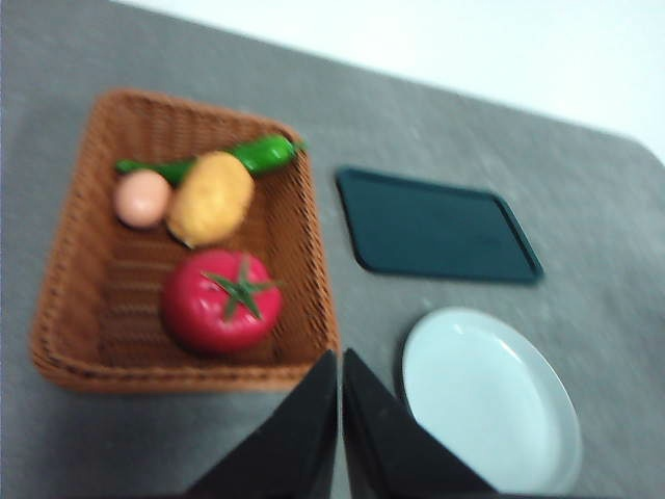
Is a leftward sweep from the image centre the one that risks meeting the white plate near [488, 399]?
no
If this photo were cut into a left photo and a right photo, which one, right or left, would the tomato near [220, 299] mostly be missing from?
right
